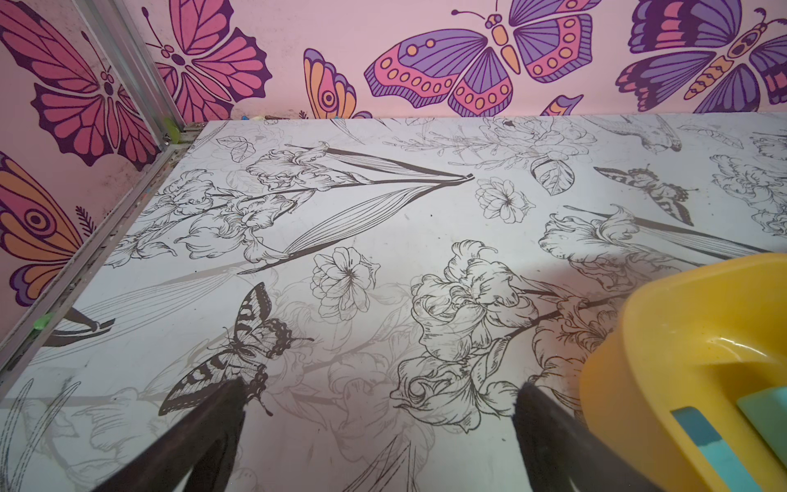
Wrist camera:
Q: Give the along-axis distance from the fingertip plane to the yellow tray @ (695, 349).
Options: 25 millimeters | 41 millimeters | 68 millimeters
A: 68 millimeters
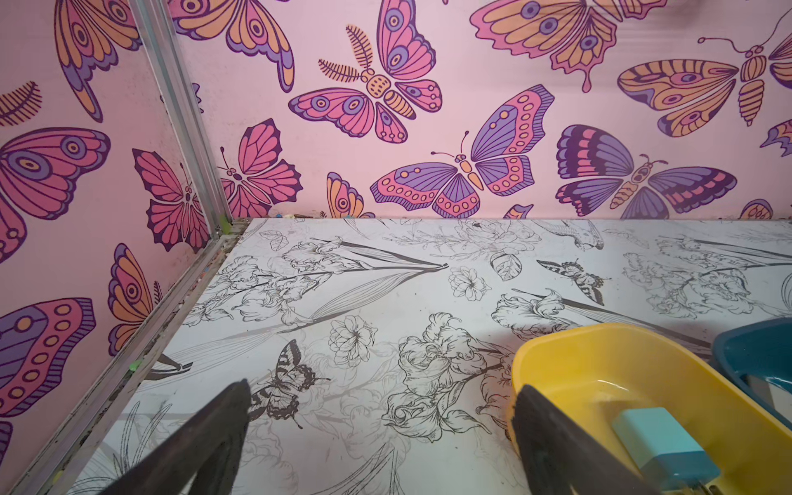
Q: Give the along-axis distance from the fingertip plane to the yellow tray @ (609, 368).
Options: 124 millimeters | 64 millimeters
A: 124 millimeters
